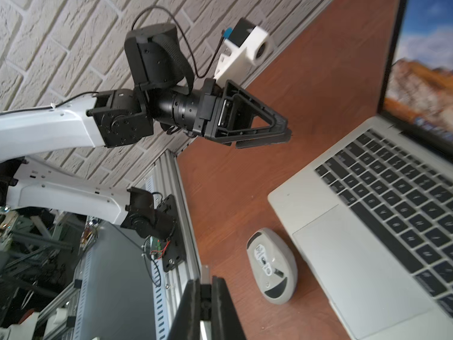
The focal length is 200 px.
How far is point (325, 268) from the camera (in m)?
0.285
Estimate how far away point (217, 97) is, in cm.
25.7
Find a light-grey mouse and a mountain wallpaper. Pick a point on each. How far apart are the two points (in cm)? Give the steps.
Light-grey mouse: pixel (271, 258), depth ≈ 29.8 cm
Mountain wallpaper: pixel (445, 89), depth ≈ 21.1 cm
Difference across the image ≈ 25.1 cm
Depth difference = 29.8 - 21.1 = 8.7 cm
Distance = √(difference across the image² + depth difference²) = √(25.1² + 8.7²) = 26.6 cm
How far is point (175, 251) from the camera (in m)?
0.488
